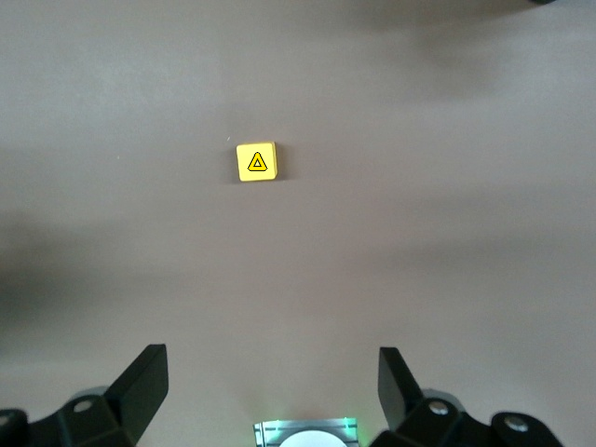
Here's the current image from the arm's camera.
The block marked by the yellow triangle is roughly 0.05 metres across.
